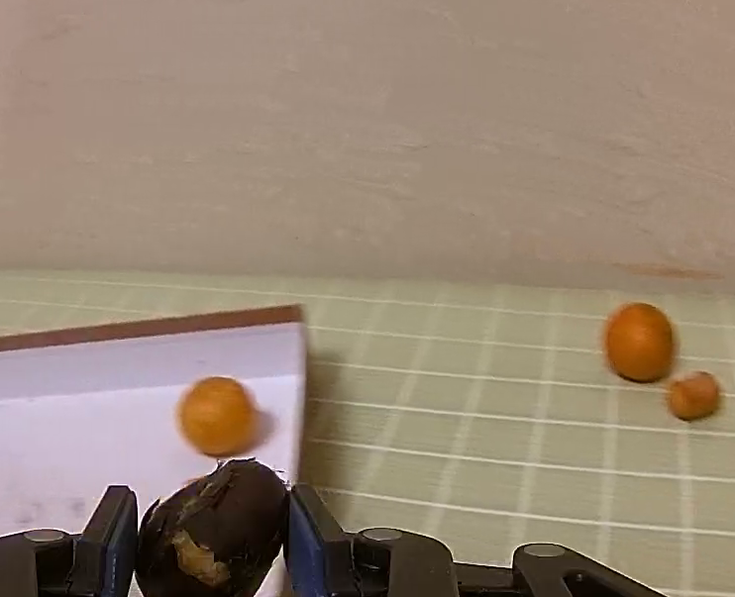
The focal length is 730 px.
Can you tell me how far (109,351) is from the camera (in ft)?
1.356

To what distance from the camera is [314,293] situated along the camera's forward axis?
1.680 ft

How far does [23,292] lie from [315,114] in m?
0.278

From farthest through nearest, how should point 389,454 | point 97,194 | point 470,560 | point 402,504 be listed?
point 97,194
point 389,454
point 402,504
point 470,560

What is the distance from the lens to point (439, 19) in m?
0.453

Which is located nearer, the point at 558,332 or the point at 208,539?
the point at 208,539

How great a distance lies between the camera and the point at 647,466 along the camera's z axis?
0.330 metres

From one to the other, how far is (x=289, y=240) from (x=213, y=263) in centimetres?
7.2

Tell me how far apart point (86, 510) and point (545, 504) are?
0.708ft

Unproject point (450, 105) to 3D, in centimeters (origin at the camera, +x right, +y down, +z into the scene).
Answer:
(5.8, -12.6, 47.8)

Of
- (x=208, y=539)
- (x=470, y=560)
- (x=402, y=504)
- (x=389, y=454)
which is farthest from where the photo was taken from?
(x=389, y=454)

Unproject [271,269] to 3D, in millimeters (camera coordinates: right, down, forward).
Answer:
(-74, -22, 574)

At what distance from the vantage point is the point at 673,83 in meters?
0.429

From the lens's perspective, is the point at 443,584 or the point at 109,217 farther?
the point at 109,217

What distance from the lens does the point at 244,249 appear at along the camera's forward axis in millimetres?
573

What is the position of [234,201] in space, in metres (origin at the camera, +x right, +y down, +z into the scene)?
(-0.100, -0.074, 0.555)

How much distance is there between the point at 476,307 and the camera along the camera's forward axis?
47.5cm

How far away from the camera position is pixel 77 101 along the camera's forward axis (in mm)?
549

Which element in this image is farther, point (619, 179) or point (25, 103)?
point (25, 103)

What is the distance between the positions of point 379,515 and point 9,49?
0.481 m

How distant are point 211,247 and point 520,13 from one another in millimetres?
298

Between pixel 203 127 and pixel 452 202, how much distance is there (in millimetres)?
191

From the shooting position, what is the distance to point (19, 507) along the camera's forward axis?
1.089 feet
